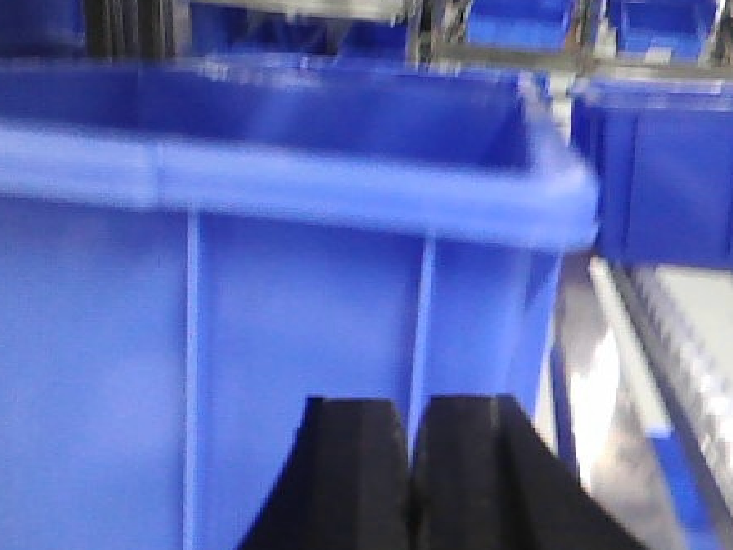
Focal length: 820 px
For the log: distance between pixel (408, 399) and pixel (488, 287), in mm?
46 millimetres or so.

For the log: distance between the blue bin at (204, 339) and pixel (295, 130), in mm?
421 millimetres or so.

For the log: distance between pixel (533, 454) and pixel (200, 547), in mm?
218 millimetres or so.

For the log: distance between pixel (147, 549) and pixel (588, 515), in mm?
237 millimetres or so.

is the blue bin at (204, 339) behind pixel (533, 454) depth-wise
yes

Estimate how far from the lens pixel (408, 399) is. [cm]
Around 26.7 centimetres.

